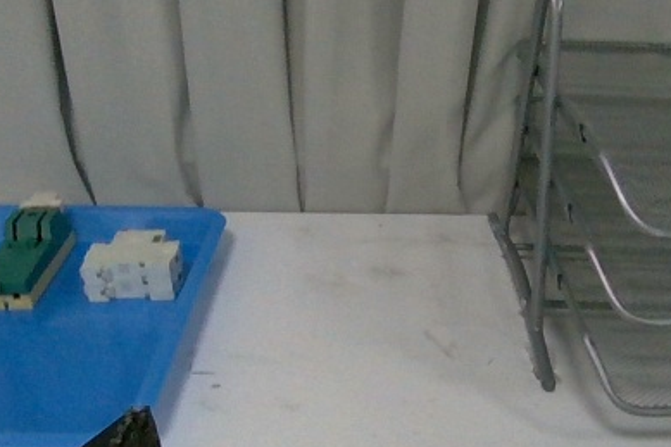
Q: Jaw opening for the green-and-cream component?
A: The green-and-cream component: about 5.5cm.
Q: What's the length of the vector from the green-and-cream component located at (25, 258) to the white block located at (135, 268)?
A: Best guess: 10.8cm.
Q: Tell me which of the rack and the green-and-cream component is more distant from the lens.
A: Probably the green-and-cream component.
